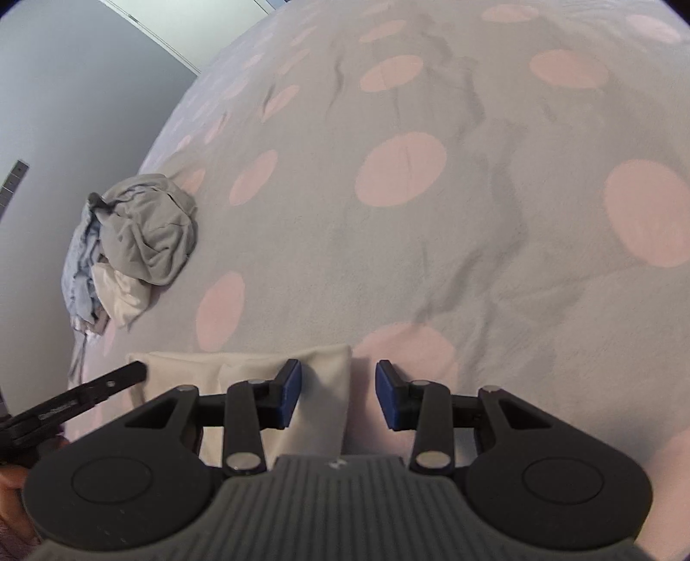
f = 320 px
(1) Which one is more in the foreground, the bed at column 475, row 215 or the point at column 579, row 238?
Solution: The point at column 579, row 238
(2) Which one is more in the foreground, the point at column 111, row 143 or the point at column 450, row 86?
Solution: The point at column 450, row 86
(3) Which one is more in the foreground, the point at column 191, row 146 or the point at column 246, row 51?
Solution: The point at column 191, row 146
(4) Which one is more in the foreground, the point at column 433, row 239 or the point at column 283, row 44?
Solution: The point at column 433, row 239
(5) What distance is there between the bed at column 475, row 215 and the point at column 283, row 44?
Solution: Approx. 65.8 cm
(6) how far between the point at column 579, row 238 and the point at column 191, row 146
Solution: Approx. 63.5 cm
